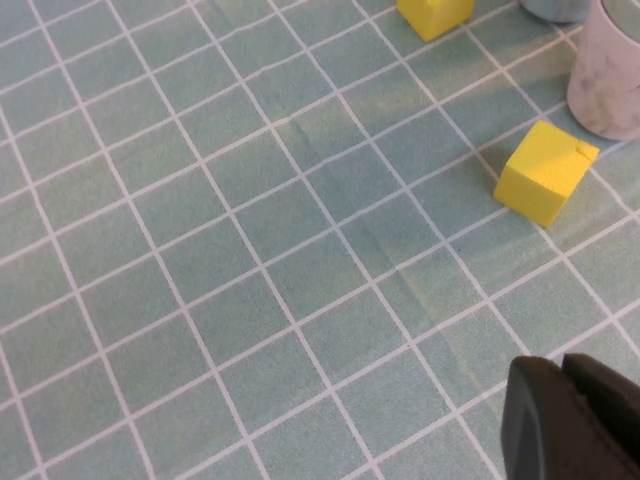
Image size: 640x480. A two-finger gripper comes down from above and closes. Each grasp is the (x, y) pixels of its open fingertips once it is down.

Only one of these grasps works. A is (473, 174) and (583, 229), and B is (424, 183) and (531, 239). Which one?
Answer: A

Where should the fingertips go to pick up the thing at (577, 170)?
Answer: [[492, 159], [587, 210]]

